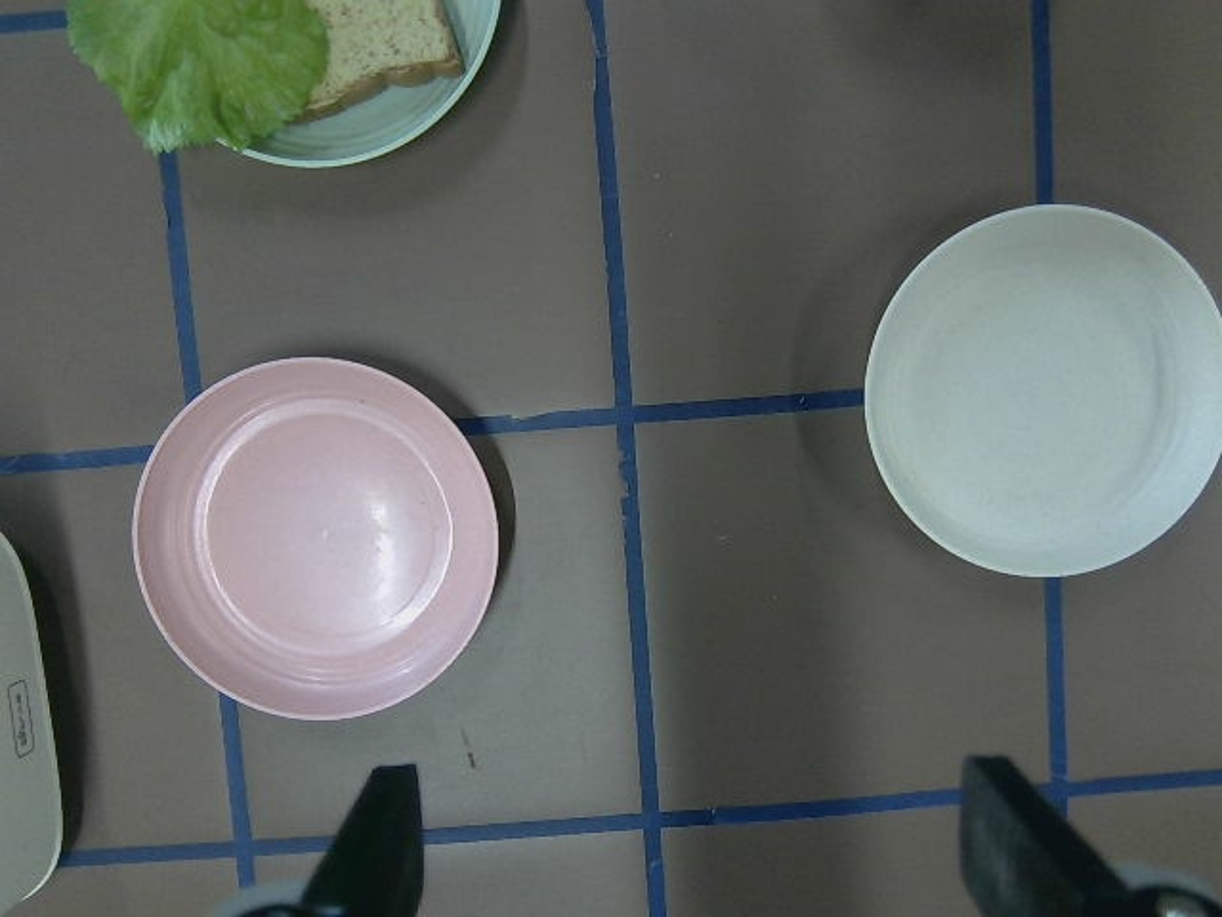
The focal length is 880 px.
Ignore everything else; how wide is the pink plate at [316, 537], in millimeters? 205
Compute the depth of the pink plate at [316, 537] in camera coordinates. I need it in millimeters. 516
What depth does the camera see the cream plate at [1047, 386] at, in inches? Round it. 20
